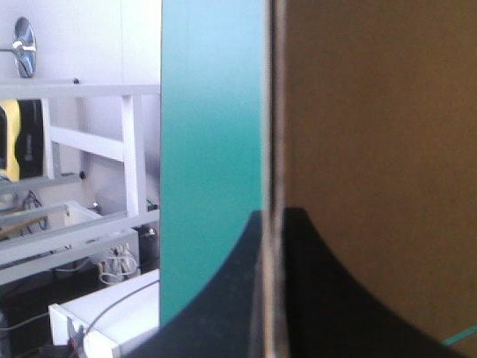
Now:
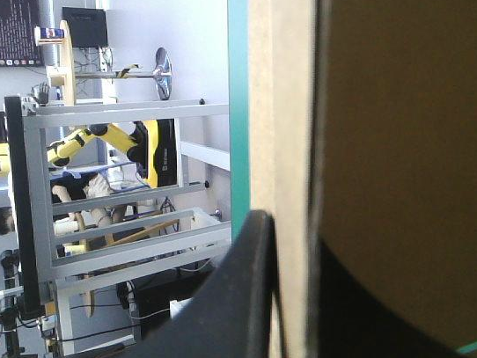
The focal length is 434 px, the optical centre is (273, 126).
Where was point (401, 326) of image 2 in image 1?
on the gripper
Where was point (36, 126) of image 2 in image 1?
out of view
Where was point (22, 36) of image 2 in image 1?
out of view
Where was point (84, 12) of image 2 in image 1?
out of view
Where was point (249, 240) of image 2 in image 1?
on the gripper
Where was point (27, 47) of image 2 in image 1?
out of view
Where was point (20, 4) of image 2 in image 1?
out of view
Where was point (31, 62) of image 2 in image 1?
out of view
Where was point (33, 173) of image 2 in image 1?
out of view
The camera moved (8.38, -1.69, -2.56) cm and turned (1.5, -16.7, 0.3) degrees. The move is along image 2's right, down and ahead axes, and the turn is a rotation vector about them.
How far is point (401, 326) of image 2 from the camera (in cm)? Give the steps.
Match in image 1: it moves with the camera, so can't triangulate
Estimated depth ~ 6.6 cm
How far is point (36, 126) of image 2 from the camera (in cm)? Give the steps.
Match in image 1: out of view, so can't triangulate
Estimated depth ~ 125.6 cm
